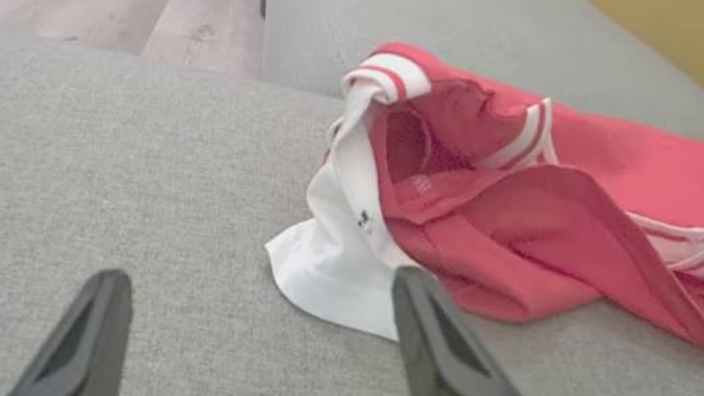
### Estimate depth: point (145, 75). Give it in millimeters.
414 mm.

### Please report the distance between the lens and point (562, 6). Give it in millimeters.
1073 mm.

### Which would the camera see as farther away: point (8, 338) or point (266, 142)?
Point (266, 142).

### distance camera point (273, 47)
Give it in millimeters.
1007 mm.

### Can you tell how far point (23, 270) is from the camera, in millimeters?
228 mm.

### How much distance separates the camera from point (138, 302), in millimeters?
233 mm.

